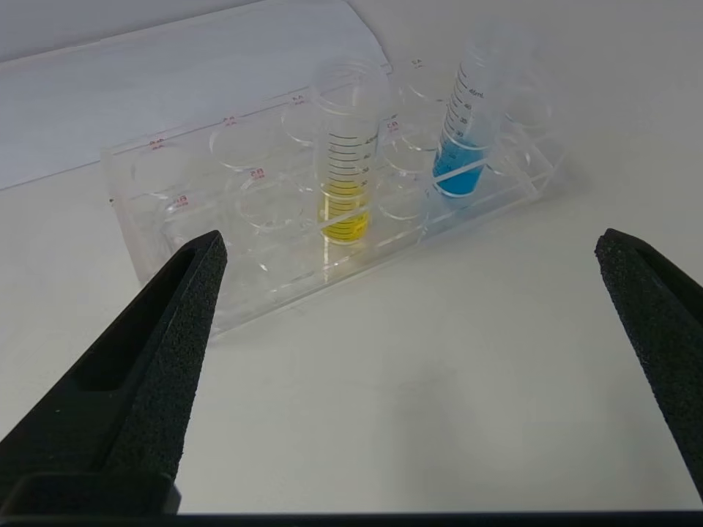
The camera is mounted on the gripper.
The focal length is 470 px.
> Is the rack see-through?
Yes, it's clear.
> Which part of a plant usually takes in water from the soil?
The roots usually take in water from the soil.
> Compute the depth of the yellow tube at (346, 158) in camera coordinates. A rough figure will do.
0.20 m
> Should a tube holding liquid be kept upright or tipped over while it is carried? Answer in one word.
Upright
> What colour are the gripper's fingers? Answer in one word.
Black
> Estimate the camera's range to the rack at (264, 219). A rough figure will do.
0.29 m
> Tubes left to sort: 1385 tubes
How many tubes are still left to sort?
There are 1385 tubes left to sort.
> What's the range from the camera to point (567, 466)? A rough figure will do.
0.24 m
